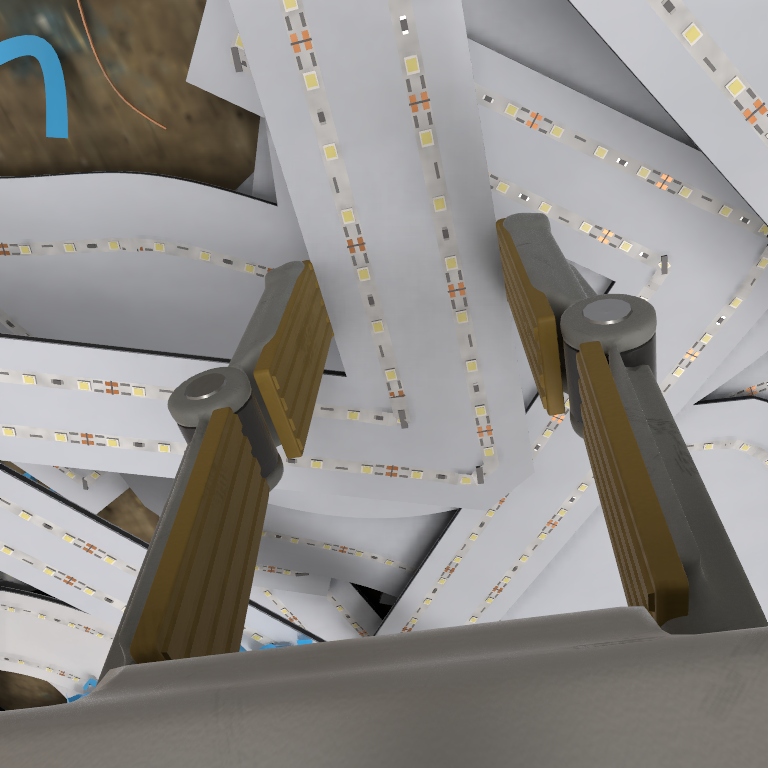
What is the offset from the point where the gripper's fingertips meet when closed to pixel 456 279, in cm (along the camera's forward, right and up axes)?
(1.3, 1.3, 1.0)

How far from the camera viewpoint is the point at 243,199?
0.774 feet

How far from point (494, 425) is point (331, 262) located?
7.4cm

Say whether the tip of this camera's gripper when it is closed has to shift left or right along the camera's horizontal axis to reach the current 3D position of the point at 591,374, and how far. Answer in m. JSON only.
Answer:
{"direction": "right", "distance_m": 0.027}

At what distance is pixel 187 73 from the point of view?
0.23m

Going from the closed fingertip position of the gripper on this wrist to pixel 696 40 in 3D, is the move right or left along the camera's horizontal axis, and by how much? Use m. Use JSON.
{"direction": "right", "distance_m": 0.064}

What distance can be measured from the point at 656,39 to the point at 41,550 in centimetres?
25.6

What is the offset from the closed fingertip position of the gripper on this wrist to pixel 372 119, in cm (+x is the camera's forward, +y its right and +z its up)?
(-0.9, -1.0, 4.5)

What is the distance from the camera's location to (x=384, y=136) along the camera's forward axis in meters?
0.16

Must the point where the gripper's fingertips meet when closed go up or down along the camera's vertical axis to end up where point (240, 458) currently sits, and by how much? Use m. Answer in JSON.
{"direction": "down", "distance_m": 0.034}

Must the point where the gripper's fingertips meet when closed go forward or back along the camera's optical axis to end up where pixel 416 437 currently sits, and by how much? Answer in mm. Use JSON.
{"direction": "forward", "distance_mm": 43}

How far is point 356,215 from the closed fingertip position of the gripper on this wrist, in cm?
2.9

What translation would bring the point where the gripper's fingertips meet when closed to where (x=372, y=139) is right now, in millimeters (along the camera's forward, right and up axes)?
(-7, -10, 41)

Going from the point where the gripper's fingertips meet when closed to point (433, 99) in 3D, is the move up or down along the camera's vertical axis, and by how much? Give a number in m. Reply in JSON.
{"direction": "up", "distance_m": 0.049}

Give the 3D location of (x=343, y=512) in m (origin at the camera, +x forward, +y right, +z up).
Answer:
(0.315, -0.019, -0.061)

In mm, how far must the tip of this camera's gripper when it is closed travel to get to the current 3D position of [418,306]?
18

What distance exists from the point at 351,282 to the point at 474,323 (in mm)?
37

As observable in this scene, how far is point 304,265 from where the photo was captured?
18.1 centimetres

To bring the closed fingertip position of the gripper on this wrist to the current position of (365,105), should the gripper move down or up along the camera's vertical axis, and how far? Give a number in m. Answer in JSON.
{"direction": "up", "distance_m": 0.048}

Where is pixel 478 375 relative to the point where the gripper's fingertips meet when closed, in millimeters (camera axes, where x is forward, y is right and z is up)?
(29, 22, -17)
